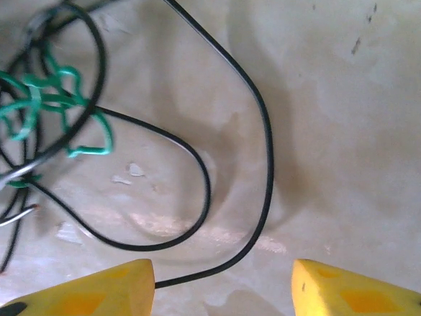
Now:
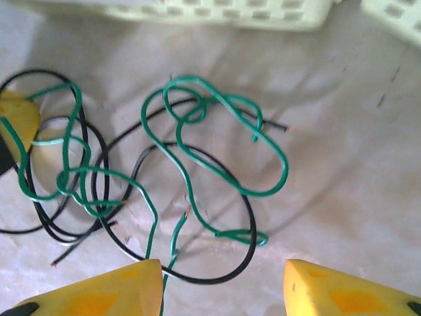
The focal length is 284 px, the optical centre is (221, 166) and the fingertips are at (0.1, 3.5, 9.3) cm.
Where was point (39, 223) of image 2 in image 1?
out of view
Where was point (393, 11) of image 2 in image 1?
out of view
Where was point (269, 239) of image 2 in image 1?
[229, 216]
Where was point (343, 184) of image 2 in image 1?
[313, 148]
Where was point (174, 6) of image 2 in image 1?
out of view
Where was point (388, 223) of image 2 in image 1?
[363, 191]
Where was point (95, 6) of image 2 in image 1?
out of view
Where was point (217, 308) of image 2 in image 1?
[172, 298]
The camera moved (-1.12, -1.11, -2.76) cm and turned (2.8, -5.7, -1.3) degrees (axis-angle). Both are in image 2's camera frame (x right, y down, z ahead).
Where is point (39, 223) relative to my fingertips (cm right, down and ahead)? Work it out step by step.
Same point in image 1: out of view, so can't triangulate
Estimated depth ~ 21.3 cm
Right of the camera ~ -13.8 cm
Down from the camera ~ 4.3 cm
From the fingertips = (right, down, depth) - fingertips = (-13.8, 4.3, 21.3) - (0.1, 3.5, 9.3) = (-13.9, 0.8, 12.0) cm
Is that point where the fingertips would close? no
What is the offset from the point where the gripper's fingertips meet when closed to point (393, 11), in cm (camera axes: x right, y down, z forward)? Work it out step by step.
Same point in image 1: out of view, so can't triangulate
Estimated depth ~ 12.1 cm
Right of the camera = (x - centre x) * depth / focal length = (393 - 221) * 12.1 / 284 = 7.3 cm
Down from the camera = (y - centre y) * depth / focal length = (11 - 166) * 12.1 / 284 = -6.6 cm
From the fingertips = (right, down, depth) - fingertips = (7.3, -6.6, 12.1) - (0.1, 3.5, 9.3) = (7.2, -10.1, 2.8) cm
Is that point where the fingertips would close? no
